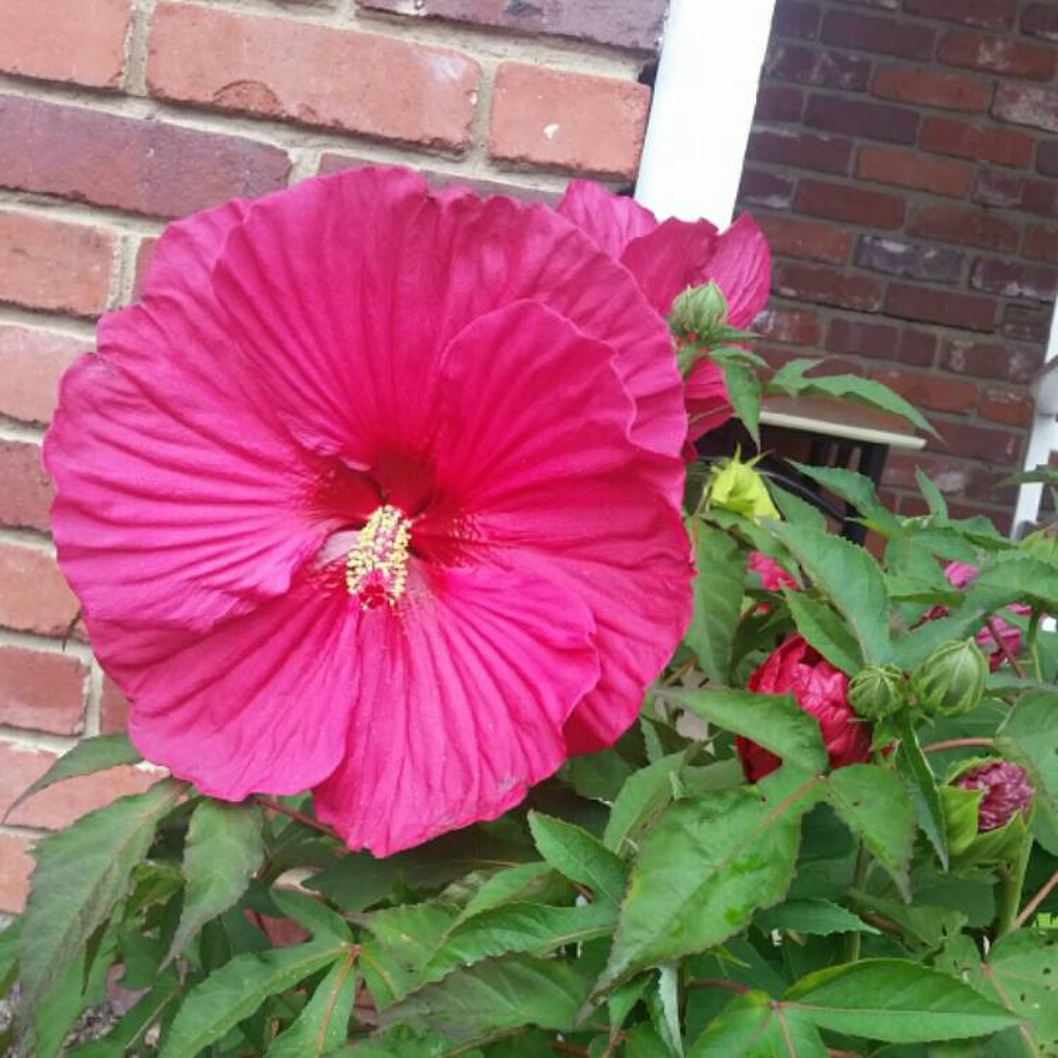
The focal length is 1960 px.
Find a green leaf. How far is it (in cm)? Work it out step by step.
Location: (85, 883)
Edge pixels: (23, 1016), (167, 779)
Apparent span = √((167 - 23)² + (1016 - 779)²) = 277 px
Physical span ≈ 10.0 cm
Distance = focal length · physical span / apparent span = 1960 · 10.0 / 277 = 70.8 cm
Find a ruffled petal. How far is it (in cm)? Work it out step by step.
Location: (456, 707)
Edge pixels: (346, 840), (555, 588)
Apparent span = √((555 - 346)² + (840 - 588)²) = 327 px
Physical span ≈ 11.5 cm
Distance = focal length · physical span / apparent span = 1960 · 11.5 / 327 = 68.9 cm
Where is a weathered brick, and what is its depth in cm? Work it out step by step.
Location: (567, 120)
Edge pixels: (493, 107), (642, 133)
Apparent span = √((642 - 493)² + (133 - 107)²) = 151 px
Physical span ≈ 8.0 cm
Distance = focal length · physical span / apparent span = 1960 · 8.0 / 151 = 103.8 cm
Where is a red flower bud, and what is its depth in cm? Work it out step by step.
Location: (813, 700)
Edge pixels: (780, 646), (834, 766)
Apparent span = √((834 - 780)² + (766 - 646)²) = 132 px
Physical span ≈ 4.5 cm
Distance = focal length · physical span / apparent span = 1960 · 4.5 / 132 = 66.8 cm
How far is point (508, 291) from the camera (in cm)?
68.2
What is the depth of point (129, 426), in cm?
70.8
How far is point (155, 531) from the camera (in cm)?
71.1
